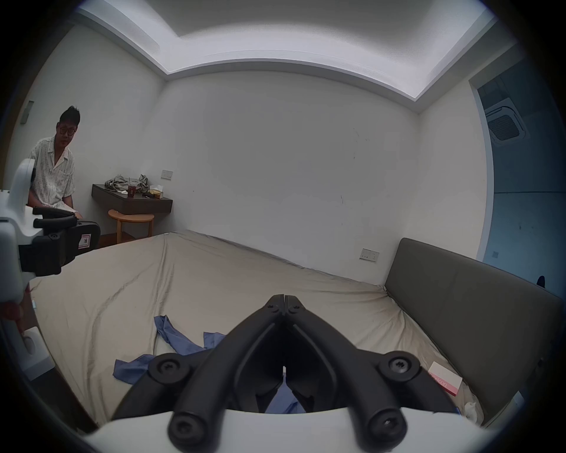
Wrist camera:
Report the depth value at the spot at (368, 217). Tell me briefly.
The spot at (368, 217) sits about 1.34 m away.

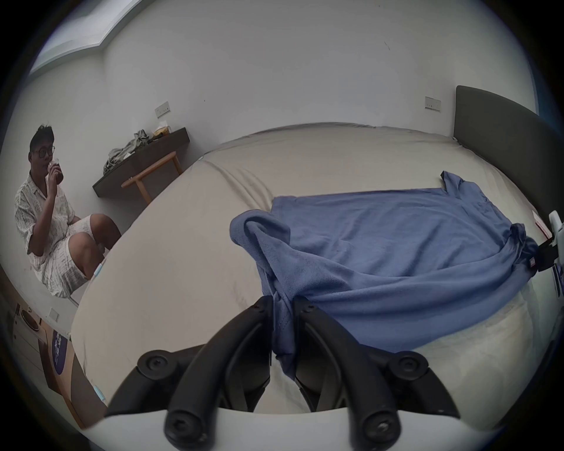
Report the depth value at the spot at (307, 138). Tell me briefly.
The spot at (307, 138) sits about 0.79 m away.

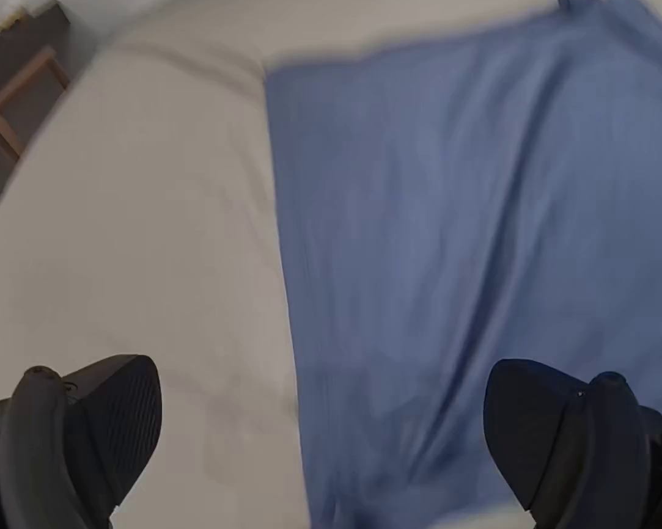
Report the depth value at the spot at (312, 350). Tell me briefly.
The spot at (312, 350) sits about 0.23 m away.

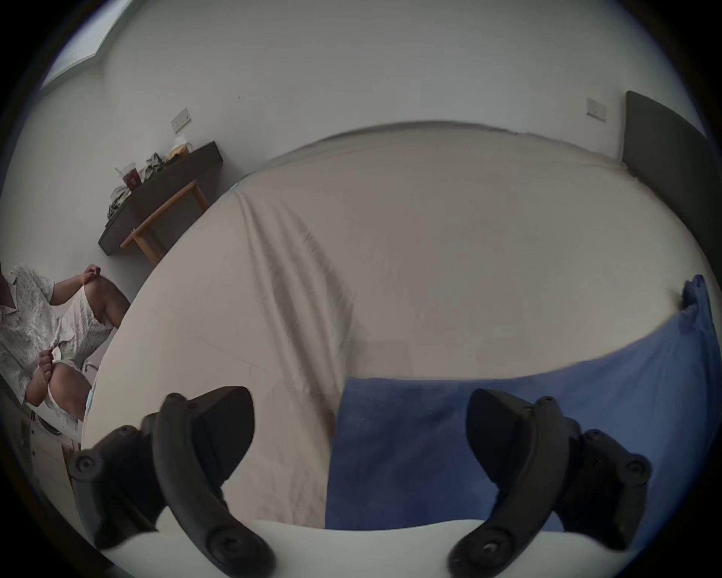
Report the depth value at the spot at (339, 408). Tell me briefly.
The spot at (339, 408) sits about 0.12 m away.

